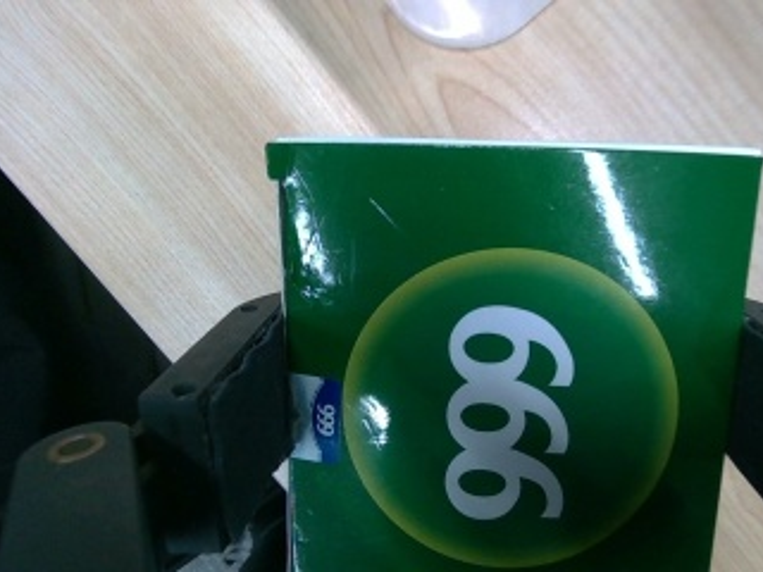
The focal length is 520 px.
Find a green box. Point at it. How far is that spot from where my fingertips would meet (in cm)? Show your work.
Where the fingertips would meet: pixel (493, 316), depth ~ 11.2 cm
Green box: pixel (518, 272), depth ~ 8.0 cm
Forward = object depth - fingertip depth = 8.0 - 11.2 = -3.2 cm
Right of the fingertips ~ 0.1 cm
Down from the fingertips ~ -0.9 cm
Straight-line distance = sqrt(forward**2 + right**2 + down**2) = sqrt((-3.2)**2 + 0.1**2 + (-0.9)**2) = 3.3 cm
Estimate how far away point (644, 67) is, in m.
0.17
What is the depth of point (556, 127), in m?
0.17
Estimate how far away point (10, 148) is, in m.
0.17
